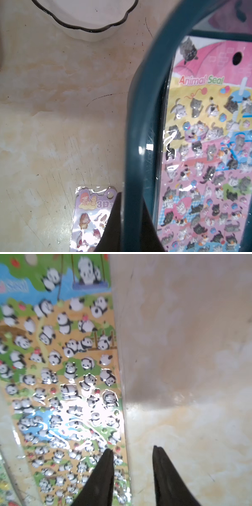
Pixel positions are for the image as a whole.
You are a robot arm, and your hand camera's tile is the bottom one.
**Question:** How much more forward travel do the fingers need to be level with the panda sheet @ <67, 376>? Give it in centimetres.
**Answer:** 3.7

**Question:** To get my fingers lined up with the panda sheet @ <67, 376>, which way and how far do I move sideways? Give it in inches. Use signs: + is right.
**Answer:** -2.1

